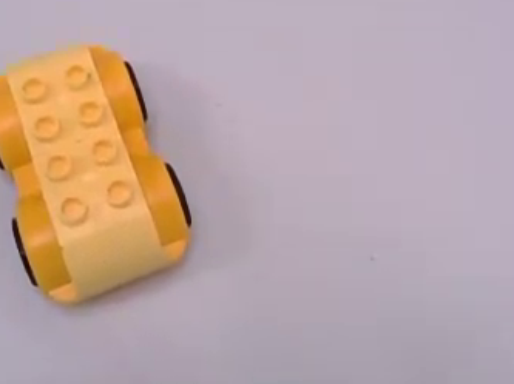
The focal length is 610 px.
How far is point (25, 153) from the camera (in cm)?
21.8
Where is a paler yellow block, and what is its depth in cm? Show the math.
Position in the image: (102, 216)
Edge pixels: (39, 57), (123, 283)
Size in the image = sqrt((123 - 39)^2 + (283 - 57)^2) = 241 px
Physical size: about 8.7 cm
Distance from the camera = focal length * physical size / size in the image = 610 * 8.7 / 241 = 22.0 cm
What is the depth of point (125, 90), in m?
0.227
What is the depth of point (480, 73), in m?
0.286
